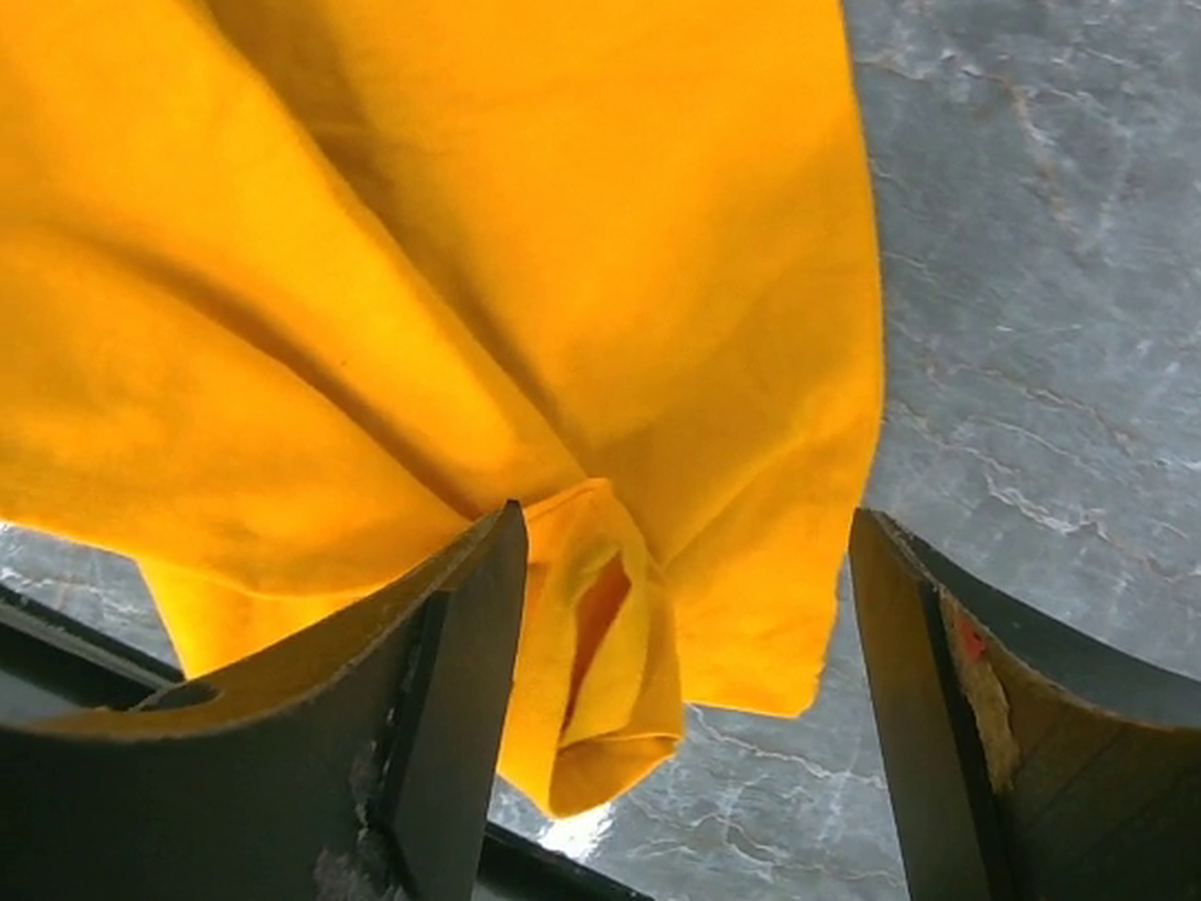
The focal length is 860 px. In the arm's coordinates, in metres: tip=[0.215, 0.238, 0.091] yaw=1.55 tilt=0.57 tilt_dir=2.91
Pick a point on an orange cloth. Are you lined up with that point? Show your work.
Orange cloth: at (426, 203)
Spot straight below the gripper: (649, 402)
Offset right in the image ≈ -0.051 m
Offset up in the image ≈ 0.050 m
Image right, in the arm's axes = (cos(yaw), sin(yaw)) = (cos(1.55), sin(1.55)) = (0.021, 1.000)
Image up, in the arm's axes = (-sin(yaw), cos(yaw)) = (-1.000, 0.021)
Move = offset right * image right + offset up * image up = -0.051 * (0.021, 1.000) + 0.050 * (-1.000, 0.021) = (-0.051, -0.050) m
New position = tip + move = (0.215, 0.238) + (-0.051, -0.050) = (0.164, 0.188) m
Length of the move = sqrt((-0.051)^2 + (-0.050)^2) = 0.071 m
Lined up (within 0.02 m)? 0.071 >= 0.02, so no
